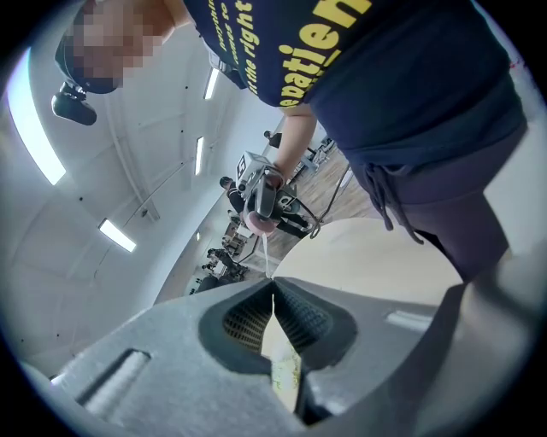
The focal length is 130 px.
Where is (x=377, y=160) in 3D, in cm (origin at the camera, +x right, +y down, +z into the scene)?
(12.1, -6.3, 11.8)

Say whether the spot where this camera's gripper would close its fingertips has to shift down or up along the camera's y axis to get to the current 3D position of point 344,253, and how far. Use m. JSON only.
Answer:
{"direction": "down", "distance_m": 0.087}

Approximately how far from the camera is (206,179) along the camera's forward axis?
4705mm

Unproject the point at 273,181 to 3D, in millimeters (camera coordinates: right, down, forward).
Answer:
(2, -75, 284)

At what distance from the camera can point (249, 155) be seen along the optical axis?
0.899 feet

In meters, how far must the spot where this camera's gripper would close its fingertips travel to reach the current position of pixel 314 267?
0.485

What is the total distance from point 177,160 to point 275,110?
3.042 m

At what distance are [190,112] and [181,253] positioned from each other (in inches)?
148.92

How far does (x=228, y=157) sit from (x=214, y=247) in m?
3.309

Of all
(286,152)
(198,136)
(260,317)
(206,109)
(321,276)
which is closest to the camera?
(260,317)

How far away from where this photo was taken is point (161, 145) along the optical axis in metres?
2.118

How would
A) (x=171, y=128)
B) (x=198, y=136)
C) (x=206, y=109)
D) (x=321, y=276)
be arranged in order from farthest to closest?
(x=198, y=136)
(x=206, y=109)
(x=171, y=128)
(x=321, y=276)

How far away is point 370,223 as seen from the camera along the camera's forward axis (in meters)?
0.371

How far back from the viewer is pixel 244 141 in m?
3.728

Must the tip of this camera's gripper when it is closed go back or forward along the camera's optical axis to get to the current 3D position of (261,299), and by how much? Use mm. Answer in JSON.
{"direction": "back", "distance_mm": 23}

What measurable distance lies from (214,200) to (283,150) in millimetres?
4811

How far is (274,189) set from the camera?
249 mm

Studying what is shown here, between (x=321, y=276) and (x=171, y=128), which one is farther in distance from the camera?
(x=171, y=128)

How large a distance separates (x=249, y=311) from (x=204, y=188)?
5.279 metres

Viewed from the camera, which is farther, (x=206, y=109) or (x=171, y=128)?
(x=206, y=109)

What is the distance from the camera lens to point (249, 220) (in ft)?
0.667

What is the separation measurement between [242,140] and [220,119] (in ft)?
3.205

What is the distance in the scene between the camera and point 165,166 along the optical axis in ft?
8.516

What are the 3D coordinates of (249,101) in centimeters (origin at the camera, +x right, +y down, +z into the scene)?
(-64.1, -312.9, 285.7)

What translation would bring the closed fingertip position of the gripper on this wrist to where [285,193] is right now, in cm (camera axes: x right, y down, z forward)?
(2.0, -10.4, 18.9)

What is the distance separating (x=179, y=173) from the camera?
342.8 centimetres

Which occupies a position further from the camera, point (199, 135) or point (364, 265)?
point (199, 135)
